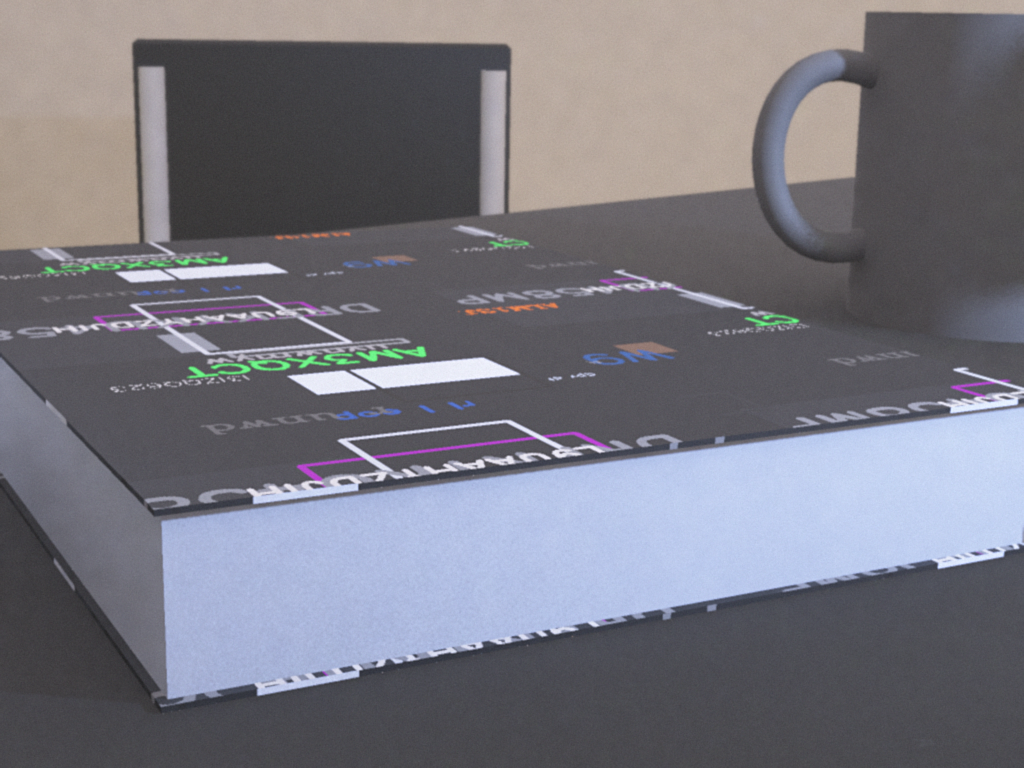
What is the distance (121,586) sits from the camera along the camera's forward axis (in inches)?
9.46

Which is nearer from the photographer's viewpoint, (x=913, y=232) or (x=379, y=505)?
(x=379, y=505)

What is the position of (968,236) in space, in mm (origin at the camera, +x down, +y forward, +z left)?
(-43, 475, -135)

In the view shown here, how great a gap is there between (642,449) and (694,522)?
0.018 meters

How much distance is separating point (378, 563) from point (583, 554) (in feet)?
0.113

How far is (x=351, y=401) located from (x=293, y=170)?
1582 mm

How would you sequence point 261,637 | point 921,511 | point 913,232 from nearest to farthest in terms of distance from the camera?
point 261,637
point 921,511
point 913,232

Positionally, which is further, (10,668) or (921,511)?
(921,511)

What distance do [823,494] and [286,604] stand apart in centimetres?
9.4

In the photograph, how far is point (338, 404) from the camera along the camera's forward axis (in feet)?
0.887

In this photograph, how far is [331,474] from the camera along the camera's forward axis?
230 mm

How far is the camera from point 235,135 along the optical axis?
1.802 metres

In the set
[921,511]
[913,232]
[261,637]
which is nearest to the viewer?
[261,637]

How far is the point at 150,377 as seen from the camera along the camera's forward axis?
287 millimetres

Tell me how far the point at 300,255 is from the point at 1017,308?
211 mm

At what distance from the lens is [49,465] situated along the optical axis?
28.1cm

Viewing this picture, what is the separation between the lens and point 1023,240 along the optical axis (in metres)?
0.471

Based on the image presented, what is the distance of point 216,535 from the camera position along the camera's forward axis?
0.220 metres

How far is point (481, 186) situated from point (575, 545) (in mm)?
1622

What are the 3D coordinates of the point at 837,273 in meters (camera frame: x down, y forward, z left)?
(-0.041, 0.598, -0.121)

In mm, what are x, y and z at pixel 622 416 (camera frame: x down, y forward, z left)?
(5, 266, -18)

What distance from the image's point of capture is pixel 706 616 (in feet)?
0.847

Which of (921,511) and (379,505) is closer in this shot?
(379,505)
